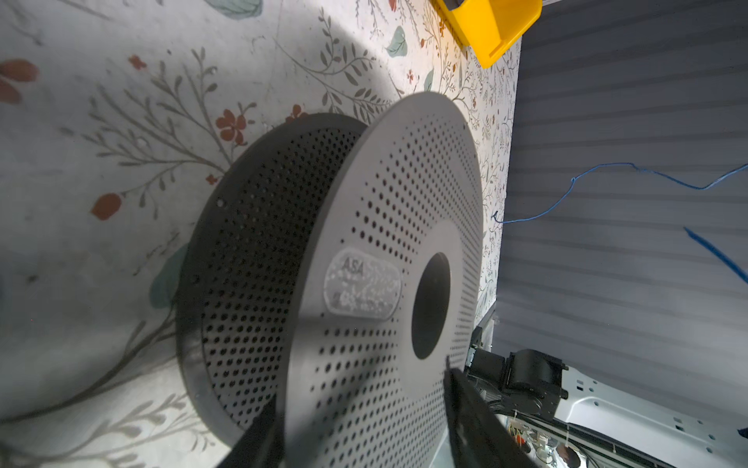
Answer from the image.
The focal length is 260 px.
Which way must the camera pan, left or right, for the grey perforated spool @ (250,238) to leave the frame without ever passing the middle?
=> Right.
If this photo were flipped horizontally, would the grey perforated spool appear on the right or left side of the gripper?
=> Right.
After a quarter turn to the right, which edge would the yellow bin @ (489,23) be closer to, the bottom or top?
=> Bottom.
